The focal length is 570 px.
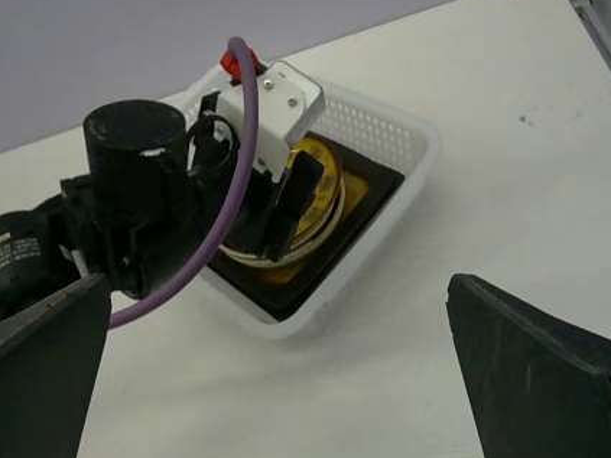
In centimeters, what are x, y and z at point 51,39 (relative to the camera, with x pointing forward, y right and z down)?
(80.3, -37.4, -27.8)

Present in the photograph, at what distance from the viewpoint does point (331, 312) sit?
0.59m

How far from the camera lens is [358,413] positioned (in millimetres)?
525

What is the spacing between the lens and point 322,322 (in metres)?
0.58

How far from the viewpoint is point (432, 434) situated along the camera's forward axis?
1.625 ft

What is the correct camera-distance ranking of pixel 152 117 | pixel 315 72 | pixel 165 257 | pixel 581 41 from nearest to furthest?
pixel 152 117 → pixel 165 257 → pixel 581 41 → pixel 315 72

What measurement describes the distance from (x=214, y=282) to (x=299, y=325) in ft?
0.43

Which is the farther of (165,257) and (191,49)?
(191,49)

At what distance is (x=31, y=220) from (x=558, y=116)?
21.50 inches

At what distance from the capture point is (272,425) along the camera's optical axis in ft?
1.80

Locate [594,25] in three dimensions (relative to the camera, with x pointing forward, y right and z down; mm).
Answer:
(705, 360, -254)

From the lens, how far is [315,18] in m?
0.81

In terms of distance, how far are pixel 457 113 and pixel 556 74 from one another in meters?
0.12

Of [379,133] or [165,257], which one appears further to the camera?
[379,133]

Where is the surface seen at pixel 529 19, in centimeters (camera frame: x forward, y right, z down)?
(72.7, 28.8, -27.0)

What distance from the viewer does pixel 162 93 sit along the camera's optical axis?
0.90 meters

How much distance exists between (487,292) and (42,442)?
0.315 feet

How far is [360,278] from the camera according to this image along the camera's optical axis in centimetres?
60.2

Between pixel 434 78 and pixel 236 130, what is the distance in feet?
1.41

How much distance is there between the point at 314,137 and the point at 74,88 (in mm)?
448

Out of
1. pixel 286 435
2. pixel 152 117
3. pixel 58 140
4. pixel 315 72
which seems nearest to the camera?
pixel 152 117

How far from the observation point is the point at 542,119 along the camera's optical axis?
0.64m

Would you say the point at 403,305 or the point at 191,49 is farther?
the point at 191,49
